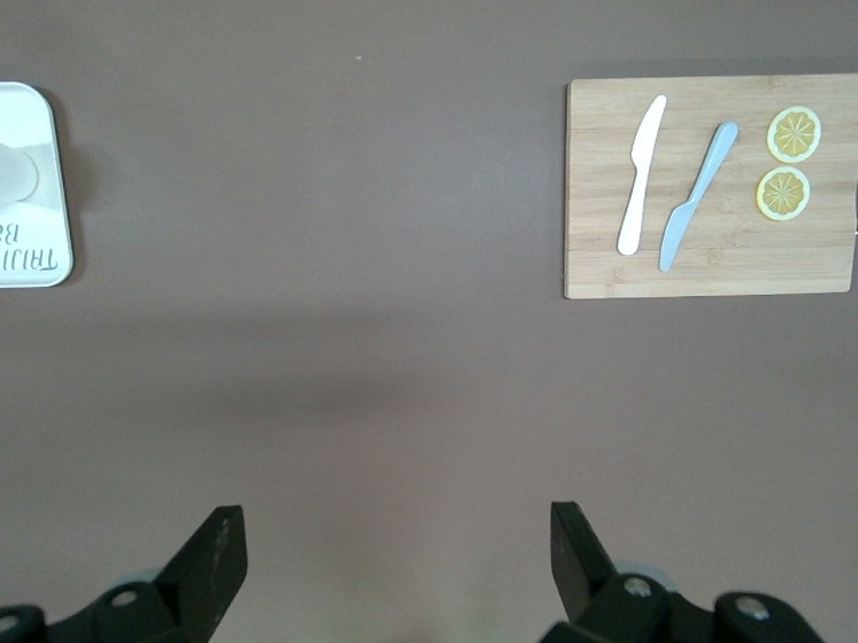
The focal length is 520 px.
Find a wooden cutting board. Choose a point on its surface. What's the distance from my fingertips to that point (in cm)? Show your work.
Where the fingertips would meet: pixel (398, 512), depth ≈ 16.4 cm
Wooden cutting board: pixel (589, 201), depth ≈ 57.5 cm
Ahead = object depth - fingertip depth = 57.5 - 16.4 = 41.1 cm
Right of the fingertips ≈ 18.5 cm
Down from the fingertips ≈ -19.6 cm
Distance = √(ahead² + right² + down²) = √(41.1² + 18.5² + (-19.6)²) = 49.1 cm
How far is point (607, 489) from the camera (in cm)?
64.2
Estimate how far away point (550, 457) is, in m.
0.634
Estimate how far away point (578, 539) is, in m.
0.124
